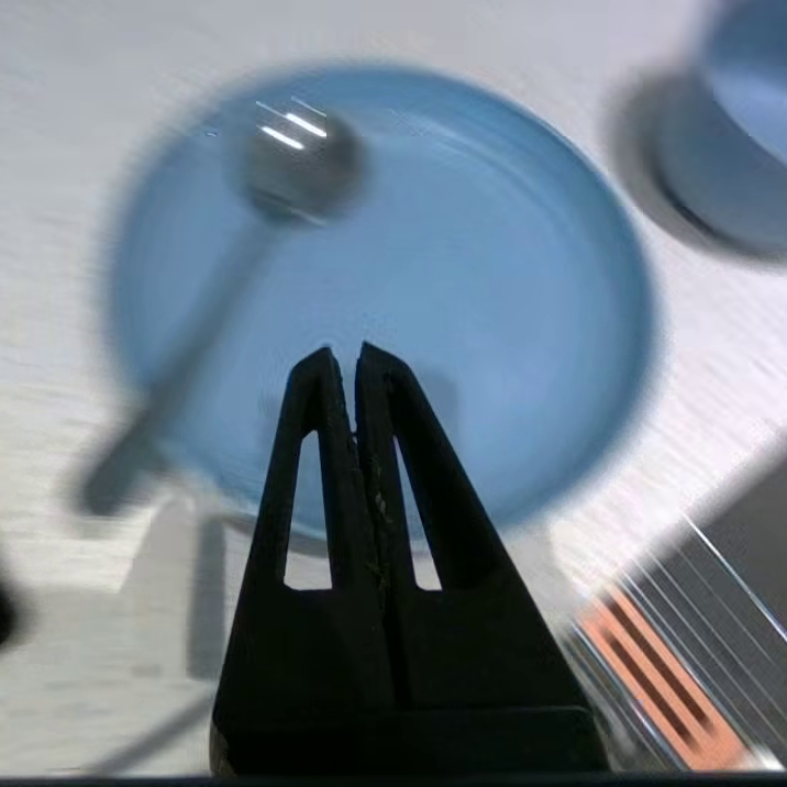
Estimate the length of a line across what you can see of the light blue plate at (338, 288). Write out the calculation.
Physical size ≈ 19.4 cm
Endpoints: (112, 272), (651, 312)
Apparent size = √((651 - 112)² + (312 - 272)²) = 540 px
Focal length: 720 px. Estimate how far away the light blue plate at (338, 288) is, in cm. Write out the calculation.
Distance from the camera = focal length · physical size / apparent size = 720 · 19.4 / 540 = 25.9 cm
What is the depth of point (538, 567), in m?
0.238
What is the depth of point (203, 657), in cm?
22.0
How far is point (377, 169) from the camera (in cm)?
28.5
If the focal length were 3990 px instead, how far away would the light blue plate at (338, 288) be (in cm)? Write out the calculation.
Distance from the camera = focal length · physical size / apparent size = 3990 · 19.4 / 540 = 143.3 cm
